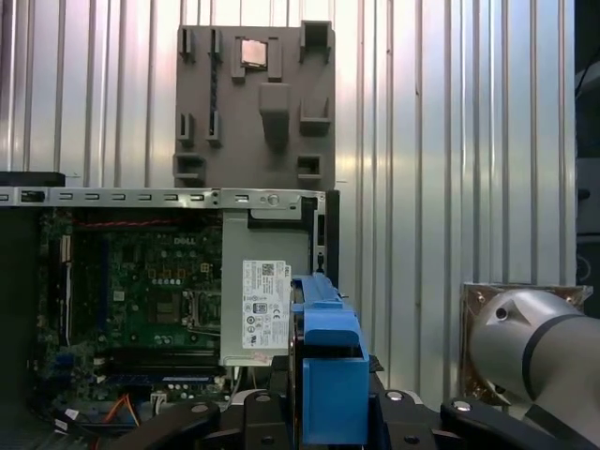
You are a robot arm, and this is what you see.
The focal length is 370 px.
**Find the depth of point [417, 34]. Give it in cm.**
Roughly 50.4 cm.

**Estimate the camera's range to point [322, 73]. Give it in cm.**
Depth: 48.9 cm.

**Which is the more distant of point [269, 99] and point [346, 112]?**
Point [346, 112] is deeper.

**What is the distance between point [269, 99] and point [322, 73], measured point to point in cm?**
About 17.7 cm.

**What depth does the camera see point [352, 413] at in cm?**
11.6 cm.

